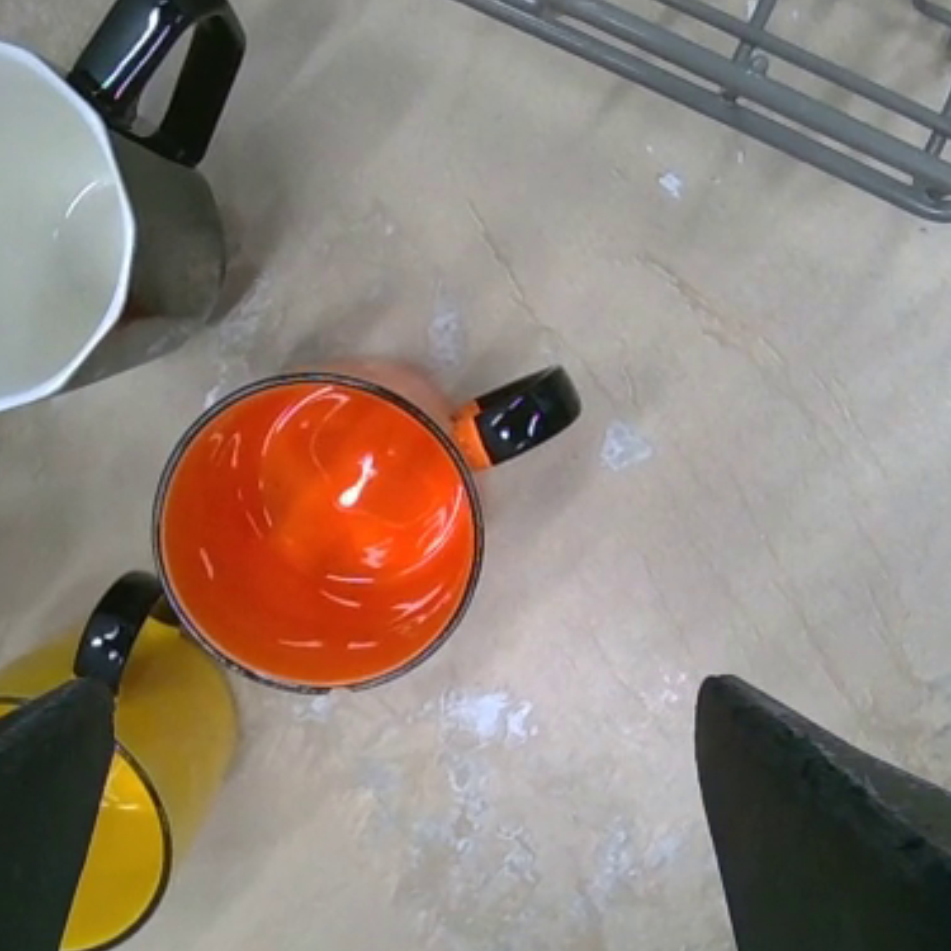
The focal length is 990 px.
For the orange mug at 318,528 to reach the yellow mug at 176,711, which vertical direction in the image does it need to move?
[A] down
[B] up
[A]
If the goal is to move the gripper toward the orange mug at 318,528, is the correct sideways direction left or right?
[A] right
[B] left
[B]
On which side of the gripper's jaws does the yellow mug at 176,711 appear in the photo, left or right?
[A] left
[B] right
[A]
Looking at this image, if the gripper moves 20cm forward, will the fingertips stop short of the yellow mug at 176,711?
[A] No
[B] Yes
[A]
